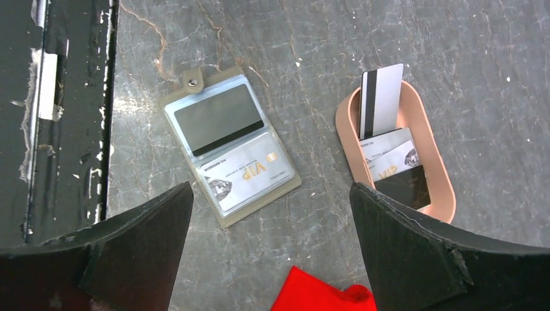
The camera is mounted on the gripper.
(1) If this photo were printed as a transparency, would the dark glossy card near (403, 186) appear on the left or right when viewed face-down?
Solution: left
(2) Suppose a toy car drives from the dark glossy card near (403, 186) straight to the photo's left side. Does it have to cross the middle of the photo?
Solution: yes
